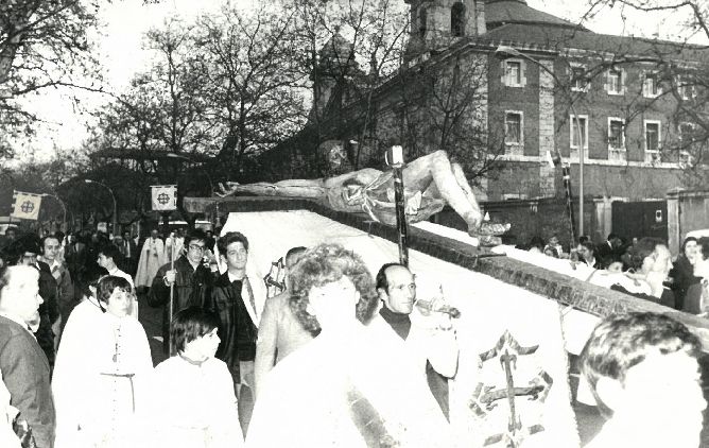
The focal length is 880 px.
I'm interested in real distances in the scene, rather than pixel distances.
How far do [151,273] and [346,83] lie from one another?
9.94 m

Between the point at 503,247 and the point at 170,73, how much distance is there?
30.5 meters

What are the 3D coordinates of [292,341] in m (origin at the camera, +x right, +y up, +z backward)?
(-0.37, -0.70, -5.21)

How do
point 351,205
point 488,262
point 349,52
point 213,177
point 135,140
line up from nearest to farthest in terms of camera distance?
point 488,262, point 351,205, point 349,52, point 213,177, point 135,140

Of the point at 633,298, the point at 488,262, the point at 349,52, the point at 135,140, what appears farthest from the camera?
the point at 135,140

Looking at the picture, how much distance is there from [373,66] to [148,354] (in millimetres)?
22331

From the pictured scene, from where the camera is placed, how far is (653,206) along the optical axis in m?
28.8

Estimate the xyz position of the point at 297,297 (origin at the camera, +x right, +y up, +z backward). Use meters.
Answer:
(-0.22, -0.28, -3.33)

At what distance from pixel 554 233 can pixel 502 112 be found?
14.0 meters

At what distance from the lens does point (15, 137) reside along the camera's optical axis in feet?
54.8

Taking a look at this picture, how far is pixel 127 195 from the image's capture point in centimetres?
5966

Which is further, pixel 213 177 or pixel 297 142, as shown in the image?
pixel 213 177

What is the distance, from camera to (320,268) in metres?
3.22

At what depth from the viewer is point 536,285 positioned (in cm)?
510

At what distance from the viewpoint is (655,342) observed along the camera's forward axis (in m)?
2.24

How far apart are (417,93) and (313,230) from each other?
76.8ft

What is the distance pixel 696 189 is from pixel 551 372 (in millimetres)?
19925

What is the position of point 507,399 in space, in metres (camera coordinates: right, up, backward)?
(0.84, -0.96, -4.79)

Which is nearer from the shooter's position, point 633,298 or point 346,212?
point 633,298

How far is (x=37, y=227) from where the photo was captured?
71125mm

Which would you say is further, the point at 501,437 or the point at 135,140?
the point at 135,140

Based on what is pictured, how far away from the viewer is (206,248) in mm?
9625

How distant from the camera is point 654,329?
7.48 feet
